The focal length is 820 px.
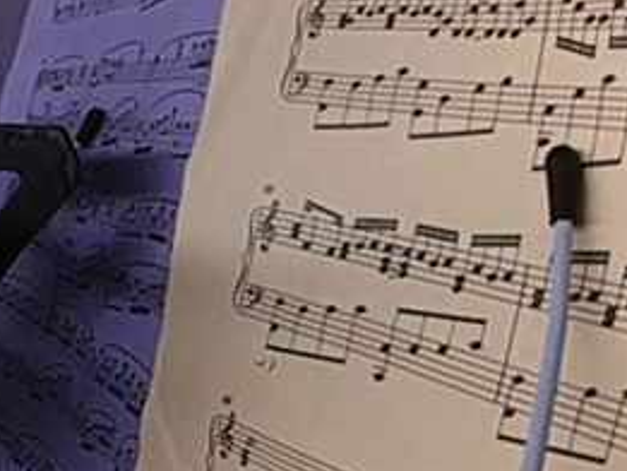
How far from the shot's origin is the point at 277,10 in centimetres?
18.8

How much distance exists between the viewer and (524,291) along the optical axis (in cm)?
13.1

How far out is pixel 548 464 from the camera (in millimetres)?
121

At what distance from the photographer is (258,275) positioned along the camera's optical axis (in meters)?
0.180

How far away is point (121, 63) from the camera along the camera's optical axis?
0.262m

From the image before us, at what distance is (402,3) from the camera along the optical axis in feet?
0.531

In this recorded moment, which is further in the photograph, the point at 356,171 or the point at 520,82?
the point at 356,171

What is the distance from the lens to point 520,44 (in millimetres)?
139

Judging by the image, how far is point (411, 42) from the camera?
0.519 ft

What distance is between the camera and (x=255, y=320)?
7.03 inches

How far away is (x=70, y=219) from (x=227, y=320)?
0.108 meters

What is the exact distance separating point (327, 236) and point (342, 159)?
0.052 feet

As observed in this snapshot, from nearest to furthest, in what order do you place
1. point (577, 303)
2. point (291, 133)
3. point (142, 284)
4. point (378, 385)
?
point (577, 303) < point (378, 385) < point (291, 133) < point (142, 284)

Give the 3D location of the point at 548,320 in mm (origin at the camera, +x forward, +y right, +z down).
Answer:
(116, 35, 13)

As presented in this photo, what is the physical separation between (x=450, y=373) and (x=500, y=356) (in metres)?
0.011

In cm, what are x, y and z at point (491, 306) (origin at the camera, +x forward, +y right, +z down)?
(13.5, 3.0, 1.2)

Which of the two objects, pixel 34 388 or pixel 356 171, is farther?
pixel 34 388

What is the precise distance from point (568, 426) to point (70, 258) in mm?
187

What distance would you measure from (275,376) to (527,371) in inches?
2.43

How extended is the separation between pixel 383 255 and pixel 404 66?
3.8 centimetres

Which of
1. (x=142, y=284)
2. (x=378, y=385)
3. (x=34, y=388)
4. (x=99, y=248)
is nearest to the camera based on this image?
(x=378, y=385)

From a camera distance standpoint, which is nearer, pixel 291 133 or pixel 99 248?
pixel 291 133

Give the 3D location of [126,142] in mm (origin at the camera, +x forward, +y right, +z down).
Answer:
(249, -58, -29)
